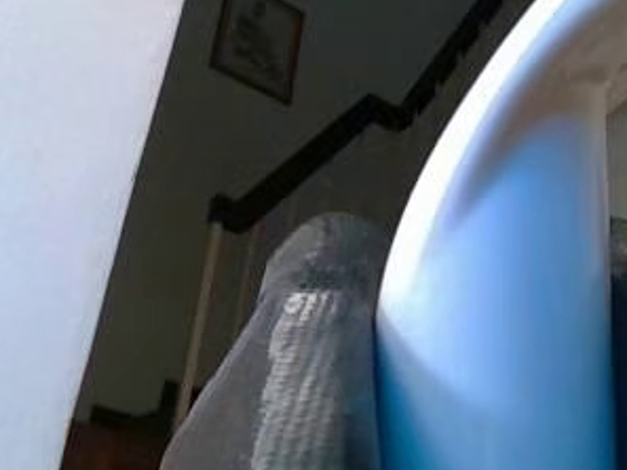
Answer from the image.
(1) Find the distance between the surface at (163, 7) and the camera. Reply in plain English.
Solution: 67 cm or so.
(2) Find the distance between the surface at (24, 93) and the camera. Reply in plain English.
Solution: 59 cm or so.
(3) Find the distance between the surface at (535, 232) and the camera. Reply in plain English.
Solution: 7 cm or so.
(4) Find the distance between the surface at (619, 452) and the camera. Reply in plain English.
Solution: 7 cm or so.
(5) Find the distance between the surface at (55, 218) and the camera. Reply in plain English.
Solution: 58 cm or so.
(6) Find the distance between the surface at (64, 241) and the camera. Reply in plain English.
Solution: 58 cm or so.
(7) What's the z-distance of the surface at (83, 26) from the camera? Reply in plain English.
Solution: Around 63 cm.
